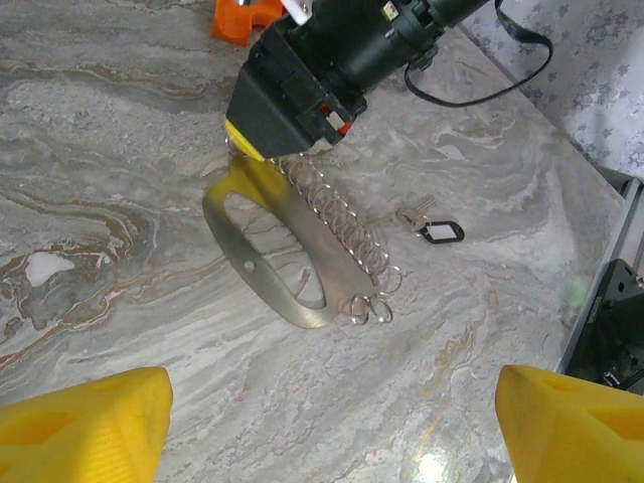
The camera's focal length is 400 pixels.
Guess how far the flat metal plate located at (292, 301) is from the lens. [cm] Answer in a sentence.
The distance between the lens and the flat metal plate located at (292, 301) is 26.2 centimeters.
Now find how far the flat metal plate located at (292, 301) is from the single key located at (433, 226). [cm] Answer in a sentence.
The single key located at (433, 226) and the flat metal plate located at (292, 301) are 15.4 centimeters apart.
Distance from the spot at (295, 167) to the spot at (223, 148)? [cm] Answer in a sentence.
The distance of the spot at (223, 148) from the spot at (295, 167) is about 5.6 centimeters.
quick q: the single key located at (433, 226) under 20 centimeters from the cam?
No
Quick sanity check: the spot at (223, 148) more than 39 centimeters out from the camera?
No
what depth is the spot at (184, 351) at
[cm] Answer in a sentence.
The camera's distance to the spot at (184, 351) comes out to 22.1 centimeters.
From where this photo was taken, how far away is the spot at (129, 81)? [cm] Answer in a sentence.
Looking through the camera, the spot at (129, 81) is about 28.6 centimeters away.
